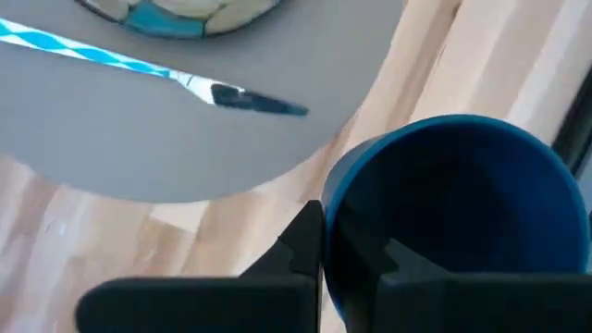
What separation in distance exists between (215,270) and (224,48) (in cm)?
18.2

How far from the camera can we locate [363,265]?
6.5 cm

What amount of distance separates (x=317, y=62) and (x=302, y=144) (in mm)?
68

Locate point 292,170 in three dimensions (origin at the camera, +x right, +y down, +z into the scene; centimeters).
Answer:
(-0.2, 0.4, 25.2)

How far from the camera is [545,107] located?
27.5 centimetres

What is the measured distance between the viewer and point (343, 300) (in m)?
0.080

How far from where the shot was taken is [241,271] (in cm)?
25.7

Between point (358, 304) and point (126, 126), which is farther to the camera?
point (126, 126)

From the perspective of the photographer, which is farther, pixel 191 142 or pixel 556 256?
pixel 191 142

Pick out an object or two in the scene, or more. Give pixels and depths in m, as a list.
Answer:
- dark-blue cup [462, 217]: 0.132 m

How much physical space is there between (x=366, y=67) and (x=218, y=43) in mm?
121

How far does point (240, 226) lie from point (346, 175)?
0.183 meters

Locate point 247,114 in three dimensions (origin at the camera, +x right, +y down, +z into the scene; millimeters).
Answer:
(-38, -42, 242)

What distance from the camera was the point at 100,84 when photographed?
0.744 feet

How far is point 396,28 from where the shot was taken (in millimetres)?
250

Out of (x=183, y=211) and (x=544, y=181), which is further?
(x=183, y=211)

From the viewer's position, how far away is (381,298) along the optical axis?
5.6 cm

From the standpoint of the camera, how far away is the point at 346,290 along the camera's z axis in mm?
78
